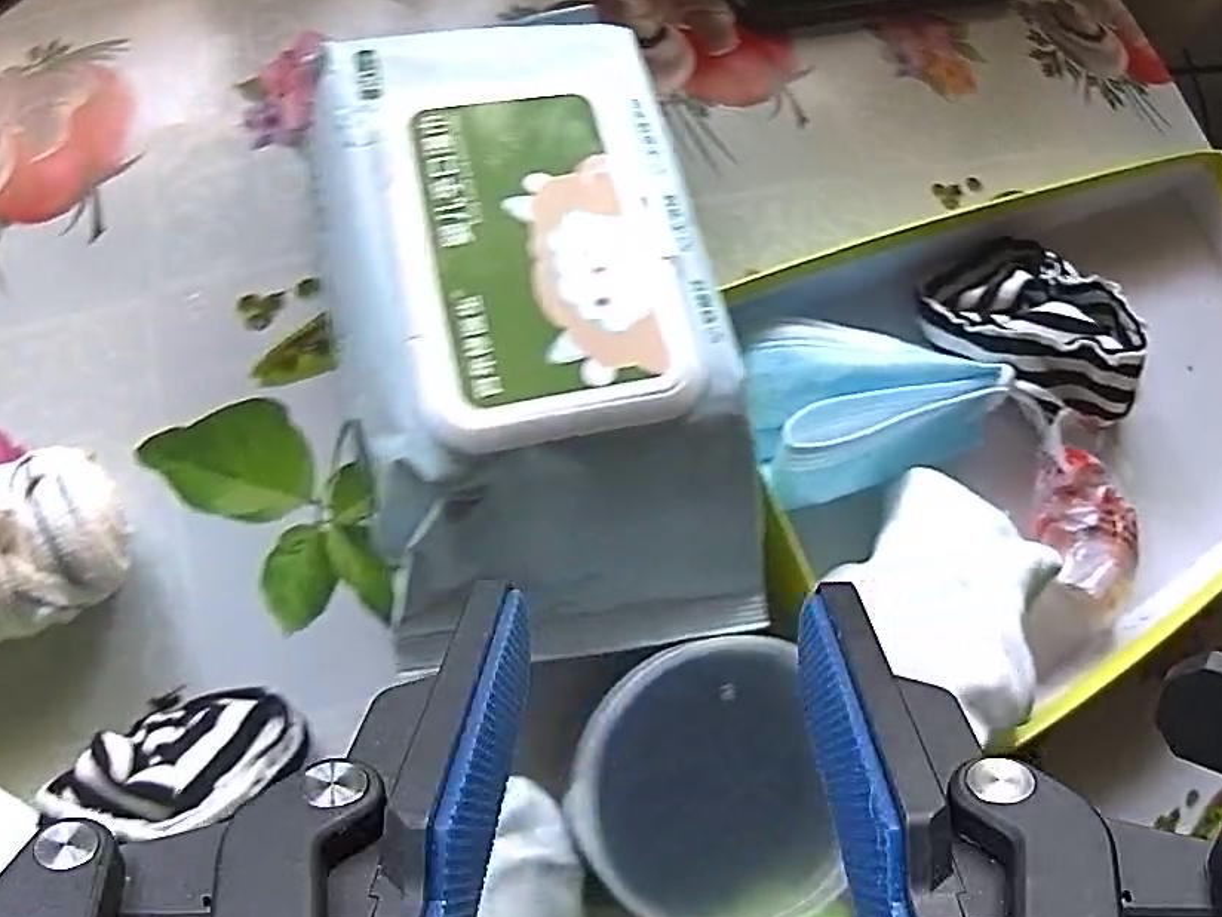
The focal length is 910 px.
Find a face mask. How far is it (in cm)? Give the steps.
Position in the image: (856, 399)
Edges: (872, 332), (893, 483)
Size in the image = √((893 − 872)² + (483 − 332)²) = 152 px
True size ≈ 4.6 cm
Depth = focal length × true size / size in the image = 910 × 4.6 / 152 = 27.5 cm
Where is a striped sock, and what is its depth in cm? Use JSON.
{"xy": [181, 756], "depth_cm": 17.7}
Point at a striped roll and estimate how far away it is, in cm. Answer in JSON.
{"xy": [1041, 310], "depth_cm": 28.8}
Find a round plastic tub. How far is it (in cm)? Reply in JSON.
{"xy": [708, 807], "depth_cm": 18.4}
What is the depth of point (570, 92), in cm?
22.8
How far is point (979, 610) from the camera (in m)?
0.223
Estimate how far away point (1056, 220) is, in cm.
32.8
